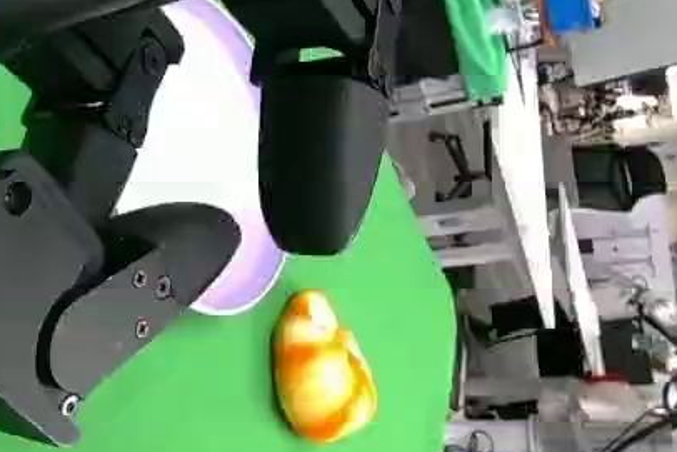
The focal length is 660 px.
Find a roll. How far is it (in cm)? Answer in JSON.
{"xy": [325, 369], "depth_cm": 44.1}
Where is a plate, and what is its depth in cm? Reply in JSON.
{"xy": [209, 145], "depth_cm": 42.1}
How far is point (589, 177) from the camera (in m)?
3.507
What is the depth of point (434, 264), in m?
0.830
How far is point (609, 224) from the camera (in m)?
3.690
